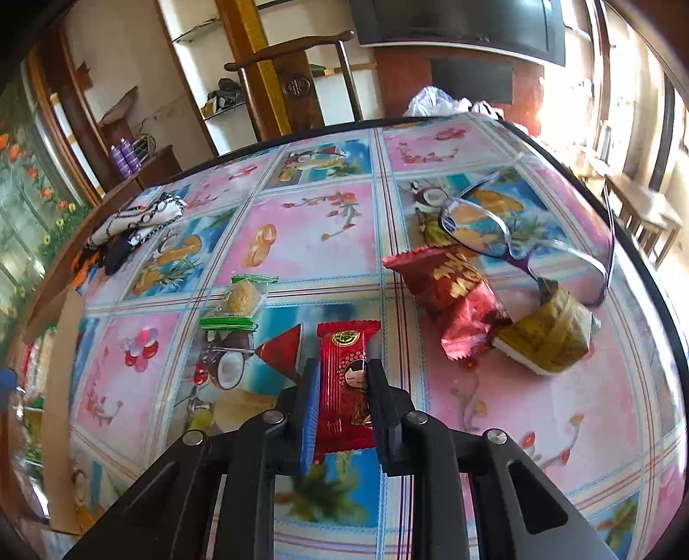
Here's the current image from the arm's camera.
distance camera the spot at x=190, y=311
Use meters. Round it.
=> 0.18 m
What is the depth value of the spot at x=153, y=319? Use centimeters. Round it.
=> 19 cm
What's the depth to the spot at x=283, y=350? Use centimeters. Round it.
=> 15 cm
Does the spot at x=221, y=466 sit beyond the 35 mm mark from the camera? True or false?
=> true
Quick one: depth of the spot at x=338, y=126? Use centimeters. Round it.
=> 39 cm
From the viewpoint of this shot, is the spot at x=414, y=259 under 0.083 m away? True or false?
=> false
